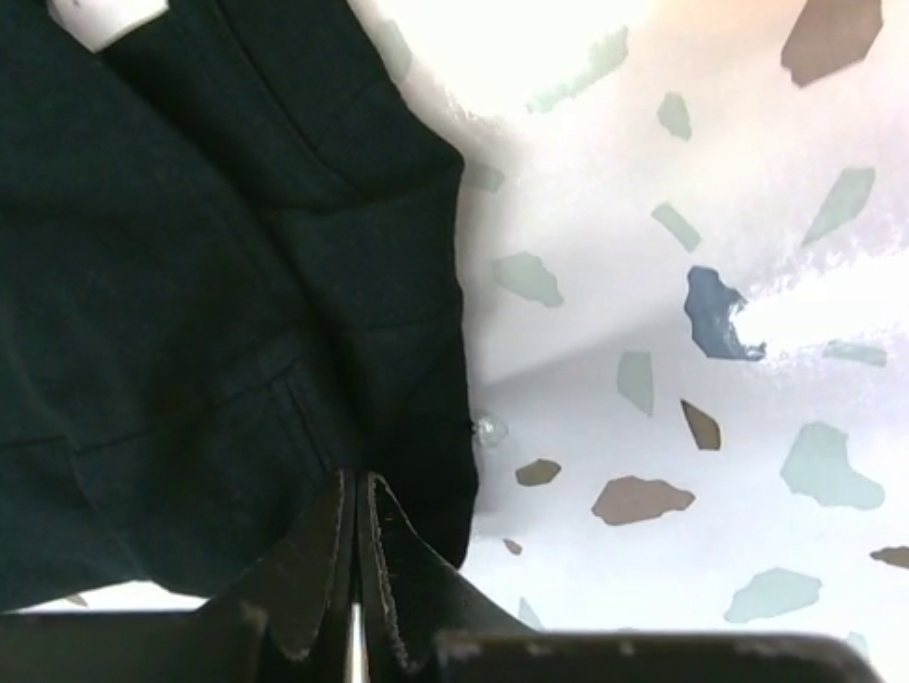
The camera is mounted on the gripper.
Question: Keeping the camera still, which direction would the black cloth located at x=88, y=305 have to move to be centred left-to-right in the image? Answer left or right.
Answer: right

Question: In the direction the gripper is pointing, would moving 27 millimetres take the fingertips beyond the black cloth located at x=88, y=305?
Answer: No

